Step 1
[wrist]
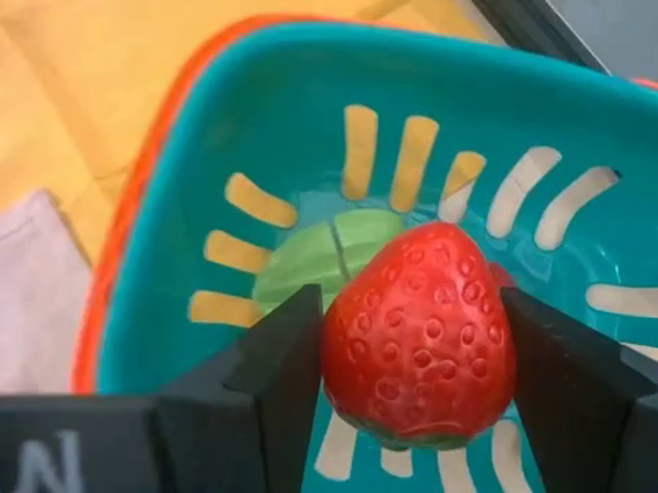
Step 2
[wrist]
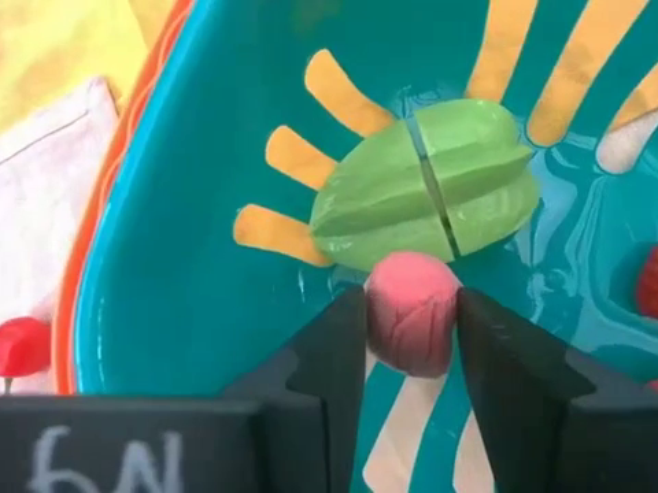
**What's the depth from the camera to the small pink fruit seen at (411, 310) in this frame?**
Approximately 10.1cm.

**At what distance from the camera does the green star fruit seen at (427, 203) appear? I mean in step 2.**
Its depth is about 13.8cm.

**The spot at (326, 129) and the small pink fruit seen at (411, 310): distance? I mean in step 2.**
About 8.0cm.

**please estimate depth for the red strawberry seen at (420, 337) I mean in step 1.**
The red strawberry seen at (420, 337) sits about 8.6cm away.

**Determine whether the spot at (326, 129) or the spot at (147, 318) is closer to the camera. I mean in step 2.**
That's the spot at (147, 318).

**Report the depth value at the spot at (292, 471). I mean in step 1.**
Looks like 8.3cm.

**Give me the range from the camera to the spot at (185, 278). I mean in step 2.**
Approximately 12.2cm.

